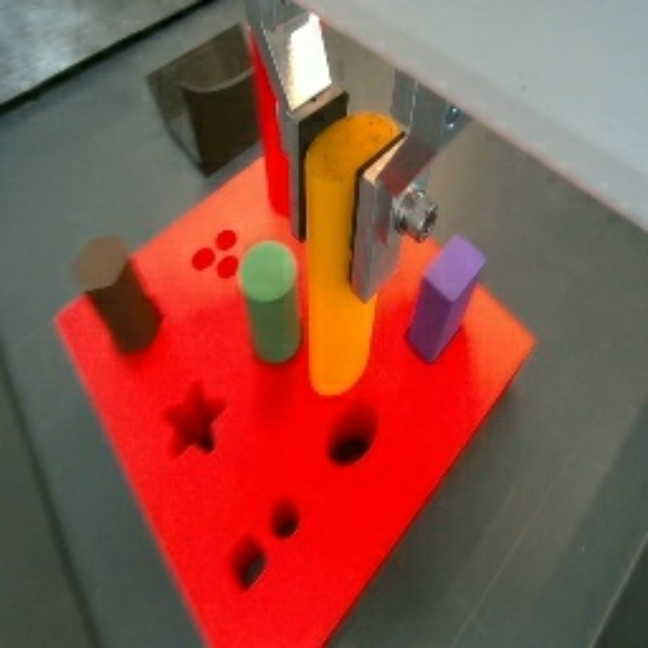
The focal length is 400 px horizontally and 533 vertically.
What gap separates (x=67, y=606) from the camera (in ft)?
0.762

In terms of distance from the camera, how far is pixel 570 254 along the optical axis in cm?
34.8

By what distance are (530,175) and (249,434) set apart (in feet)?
1.105

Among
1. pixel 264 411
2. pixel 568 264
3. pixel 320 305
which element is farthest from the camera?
pixel 568 264

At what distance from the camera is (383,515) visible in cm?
21.3

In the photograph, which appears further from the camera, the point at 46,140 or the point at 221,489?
the point at 46,140

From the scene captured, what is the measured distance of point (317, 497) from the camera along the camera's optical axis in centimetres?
21.8

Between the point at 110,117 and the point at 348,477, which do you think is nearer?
the point at 348,477

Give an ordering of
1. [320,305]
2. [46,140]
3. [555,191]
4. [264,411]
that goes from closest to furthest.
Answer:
[320,305] < [264,411] < [555,191] < [46,140]

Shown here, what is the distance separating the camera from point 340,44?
1.626 feet

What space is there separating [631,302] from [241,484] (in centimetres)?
33.1

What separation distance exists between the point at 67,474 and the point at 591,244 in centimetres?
44.9

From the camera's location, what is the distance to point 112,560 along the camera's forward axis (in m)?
0.252

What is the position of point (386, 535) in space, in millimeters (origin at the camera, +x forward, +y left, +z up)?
(209, -37, -83)

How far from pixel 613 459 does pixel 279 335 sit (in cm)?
24.0

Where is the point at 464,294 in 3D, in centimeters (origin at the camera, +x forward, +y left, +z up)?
(21.9, -8.2, 1.3)

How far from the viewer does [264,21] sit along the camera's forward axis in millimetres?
111

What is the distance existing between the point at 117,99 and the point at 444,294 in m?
0.430

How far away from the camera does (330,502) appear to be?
217mm

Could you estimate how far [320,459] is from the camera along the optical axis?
0.227 metres

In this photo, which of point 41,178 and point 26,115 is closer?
point 41,178

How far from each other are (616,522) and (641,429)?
0.201ft

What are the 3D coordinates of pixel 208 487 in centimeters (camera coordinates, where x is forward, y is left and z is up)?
(22.1, 6.0, -6.7)
